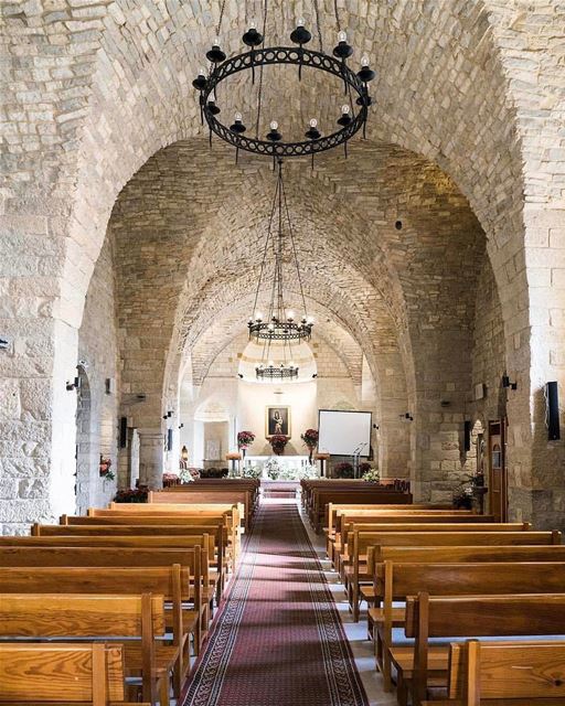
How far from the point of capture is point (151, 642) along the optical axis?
289 centimetres

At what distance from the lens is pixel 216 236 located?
1340 centimetres

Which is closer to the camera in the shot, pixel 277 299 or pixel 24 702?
pixel 24 702

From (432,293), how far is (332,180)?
2.76 m

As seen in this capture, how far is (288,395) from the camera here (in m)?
27.3

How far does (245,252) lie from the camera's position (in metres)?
15.8

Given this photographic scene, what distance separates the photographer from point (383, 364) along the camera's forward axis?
1703 cm

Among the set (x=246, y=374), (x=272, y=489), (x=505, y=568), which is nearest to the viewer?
(x=505, y=568)

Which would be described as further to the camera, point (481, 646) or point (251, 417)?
point (251, 417)

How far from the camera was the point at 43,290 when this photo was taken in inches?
263

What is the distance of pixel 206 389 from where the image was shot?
85.3 feet

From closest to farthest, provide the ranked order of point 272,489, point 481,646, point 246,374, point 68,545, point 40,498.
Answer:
point 481,646, point 68,545, point 40,498, point 272,489, point 246,374

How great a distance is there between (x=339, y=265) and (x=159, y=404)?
6.00 meters

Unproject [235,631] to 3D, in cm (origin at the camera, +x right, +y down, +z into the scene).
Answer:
(-37, 219, 515)

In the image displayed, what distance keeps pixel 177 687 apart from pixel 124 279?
10.3 m

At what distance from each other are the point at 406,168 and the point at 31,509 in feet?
27.0

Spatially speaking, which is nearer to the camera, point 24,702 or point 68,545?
point 24,702

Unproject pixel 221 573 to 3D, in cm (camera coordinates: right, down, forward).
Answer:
(-56, 200, 595)

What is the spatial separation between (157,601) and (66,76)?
5.45 meters

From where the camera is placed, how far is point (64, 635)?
286 cm

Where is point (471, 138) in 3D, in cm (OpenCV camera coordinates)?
(218, -247, 754)

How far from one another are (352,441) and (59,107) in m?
18.4

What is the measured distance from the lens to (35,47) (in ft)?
21.1
